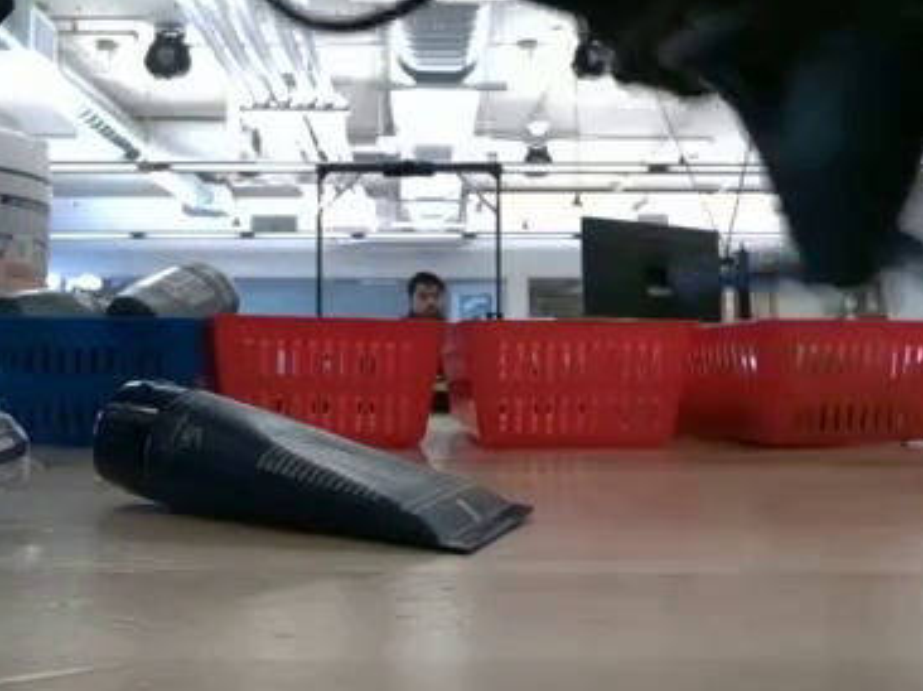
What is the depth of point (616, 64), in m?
0.285
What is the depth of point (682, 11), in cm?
26.6
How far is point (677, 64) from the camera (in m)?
0.233
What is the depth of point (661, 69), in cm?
29.0
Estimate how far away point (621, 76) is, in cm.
28.8
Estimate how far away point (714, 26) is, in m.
0.212
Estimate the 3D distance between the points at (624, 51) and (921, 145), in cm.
10.2
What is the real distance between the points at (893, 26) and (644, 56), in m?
0.096
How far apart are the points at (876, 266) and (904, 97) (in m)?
0.043
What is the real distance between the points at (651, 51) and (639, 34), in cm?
1.1
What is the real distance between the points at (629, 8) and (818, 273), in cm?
11.1
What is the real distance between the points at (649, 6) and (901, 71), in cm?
7.9
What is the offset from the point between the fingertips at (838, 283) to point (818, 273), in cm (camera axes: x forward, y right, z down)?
-0.1, -0.6, -0.3
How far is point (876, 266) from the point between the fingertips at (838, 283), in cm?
1.0
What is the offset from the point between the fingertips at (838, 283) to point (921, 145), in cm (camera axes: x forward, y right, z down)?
-0.6, 1.8, -3.5
